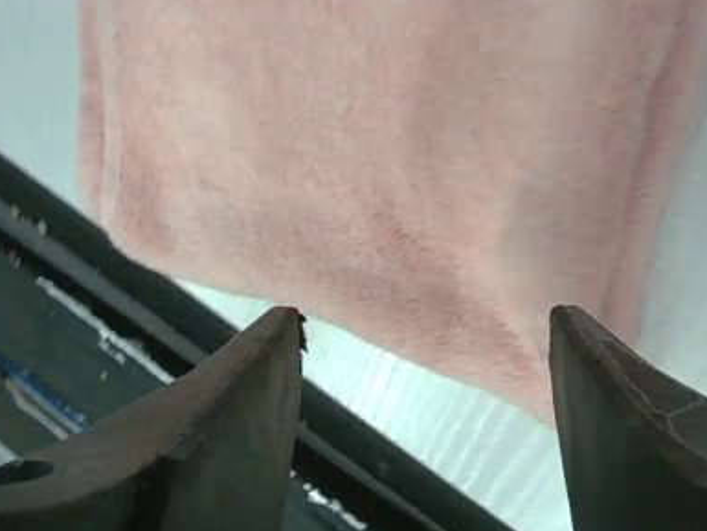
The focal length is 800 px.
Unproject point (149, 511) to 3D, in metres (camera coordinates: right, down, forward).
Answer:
(-0.018, 0.022, 0.075)

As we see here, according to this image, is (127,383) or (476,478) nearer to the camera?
(476,478)

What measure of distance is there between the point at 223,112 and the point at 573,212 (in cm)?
11.6

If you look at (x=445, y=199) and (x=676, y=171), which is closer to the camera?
(x=676, y=171)

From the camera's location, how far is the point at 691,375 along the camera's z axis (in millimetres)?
201

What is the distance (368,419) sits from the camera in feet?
0.90

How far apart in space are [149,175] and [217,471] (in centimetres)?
20.4

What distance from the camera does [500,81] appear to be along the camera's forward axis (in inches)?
7.76

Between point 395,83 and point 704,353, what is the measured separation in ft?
0.35

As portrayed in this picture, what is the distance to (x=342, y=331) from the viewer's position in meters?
0.26

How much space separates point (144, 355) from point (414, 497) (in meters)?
0.12

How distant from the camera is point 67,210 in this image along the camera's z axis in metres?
0.32

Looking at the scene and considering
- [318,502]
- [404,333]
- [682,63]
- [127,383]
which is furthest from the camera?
[127,383]

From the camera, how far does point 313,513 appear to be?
0.30 m

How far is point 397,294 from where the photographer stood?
24.4 centimetres

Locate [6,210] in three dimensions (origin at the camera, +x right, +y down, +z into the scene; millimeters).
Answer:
(-142, -23, 341)

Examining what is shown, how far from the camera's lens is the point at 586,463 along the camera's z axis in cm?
11.5

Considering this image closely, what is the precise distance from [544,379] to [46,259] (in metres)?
0.22

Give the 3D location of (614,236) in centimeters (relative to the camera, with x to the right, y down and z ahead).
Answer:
(6.7, -0.7, 19.7)

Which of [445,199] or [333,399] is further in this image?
[333,399]

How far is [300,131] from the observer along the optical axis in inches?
9.41

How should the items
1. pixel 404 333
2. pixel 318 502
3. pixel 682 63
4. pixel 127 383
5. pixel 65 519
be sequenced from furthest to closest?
pixel 127 383 → pixel 318 502 → pixel 404 333 → pixel 682 63 → pixel 65 519

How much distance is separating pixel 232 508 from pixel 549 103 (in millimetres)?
130
